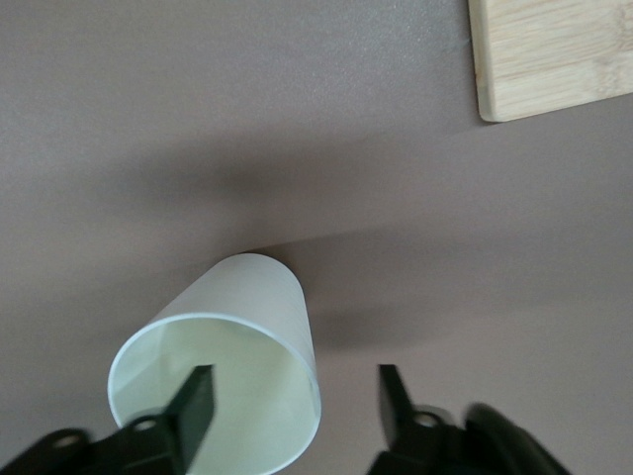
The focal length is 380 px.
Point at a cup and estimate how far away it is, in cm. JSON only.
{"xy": [278, 403], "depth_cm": 16.8}
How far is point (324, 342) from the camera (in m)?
0.220
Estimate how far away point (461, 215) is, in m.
0.195
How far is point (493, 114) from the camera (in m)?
0.166
